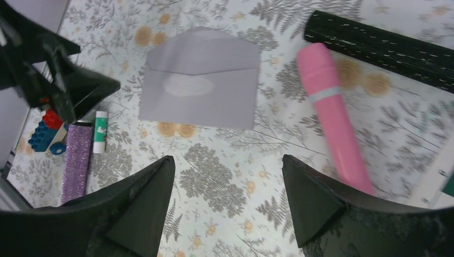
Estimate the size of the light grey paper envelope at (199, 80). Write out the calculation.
True size ≈ 16.3 cm
Edges: (195, 125), (205, 28)
Apparent size = √((205 - 195)² + (125 - 28)²) = 98 px
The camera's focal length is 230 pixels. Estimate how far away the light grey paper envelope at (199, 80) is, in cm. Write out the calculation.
Distance = focal length · true size / apparent size = 230 · 16.3 / 98 = 38.3 cm
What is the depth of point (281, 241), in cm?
32.5
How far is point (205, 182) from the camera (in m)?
0.374
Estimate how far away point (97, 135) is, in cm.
44.5
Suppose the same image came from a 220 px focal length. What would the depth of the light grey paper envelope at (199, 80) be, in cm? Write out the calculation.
Distance = focal length · true size / apparent size = 220 · 16.3 / 98 = 36.6 cm
